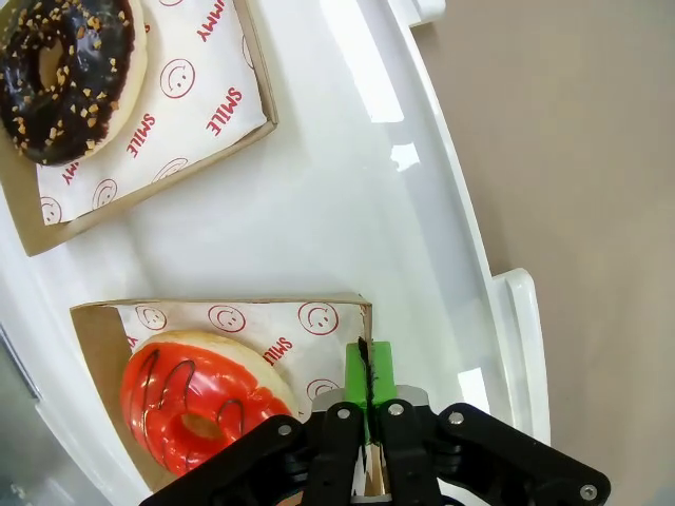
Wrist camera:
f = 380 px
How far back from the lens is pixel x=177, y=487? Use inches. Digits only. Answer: 3.0
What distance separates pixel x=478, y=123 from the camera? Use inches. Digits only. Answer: 5.7
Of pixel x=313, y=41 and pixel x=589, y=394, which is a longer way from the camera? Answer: pixel x=589, y=394
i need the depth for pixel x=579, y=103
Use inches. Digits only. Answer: 5.4
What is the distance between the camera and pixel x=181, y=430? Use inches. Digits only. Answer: 6.1
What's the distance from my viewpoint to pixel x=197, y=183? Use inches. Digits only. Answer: 6.1
